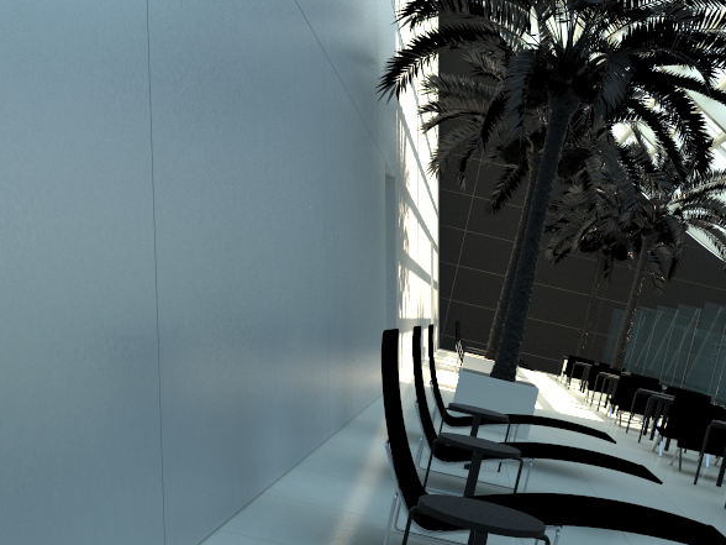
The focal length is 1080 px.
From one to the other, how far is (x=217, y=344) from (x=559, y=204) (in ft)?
74.9

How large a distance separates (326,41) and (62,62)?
633cm

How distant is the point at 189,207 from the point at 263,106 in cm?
195

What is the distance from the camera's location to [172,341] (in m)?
4.67

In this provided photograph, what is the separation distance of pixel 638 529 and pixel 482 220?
33.4 metres

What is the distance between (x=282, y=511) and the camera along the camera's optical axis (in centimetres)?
607

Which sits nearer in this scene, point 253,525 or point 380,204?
point 253,525

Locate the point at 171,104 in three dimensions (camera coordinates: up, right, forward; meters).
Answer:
(0.69, -0.80, 4.80)

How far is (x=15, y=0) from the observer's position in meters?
3.27

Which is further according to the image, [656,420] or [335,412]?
[656,420]

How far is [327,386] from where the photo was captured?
941cm

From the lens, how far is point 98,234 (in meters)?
3.83

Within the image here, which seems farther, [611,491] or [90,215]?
[611,491]

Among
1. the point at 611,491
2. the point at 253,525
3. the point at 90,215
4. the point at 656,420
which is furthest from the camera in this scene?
the point at 656,420

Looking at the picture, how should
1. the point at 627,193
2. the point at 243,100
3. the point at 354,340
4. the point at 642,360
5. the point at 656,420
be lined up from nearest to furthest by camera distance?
the point at 243,100, the point at 354,340, the point at 656,420, the point at 627,193, the point at 642,360

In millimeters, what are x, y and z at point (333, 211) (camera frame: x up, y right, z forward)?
(528, -252, 10045)

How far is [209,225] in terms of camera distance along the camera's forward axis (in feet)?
17.7

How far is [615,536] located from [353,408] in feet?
14.4

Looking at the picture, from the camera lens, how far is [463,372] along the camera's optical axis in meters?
13.1

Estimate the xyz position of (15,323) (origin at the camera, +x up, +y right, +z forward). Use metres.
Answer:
(-0.15, -0.96, 3.13)

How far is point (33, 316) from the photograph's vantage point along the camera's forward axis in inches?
128

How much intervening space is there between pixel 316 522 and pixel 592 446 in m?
8.62

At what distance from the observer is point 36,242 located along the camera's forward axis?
10.9ft
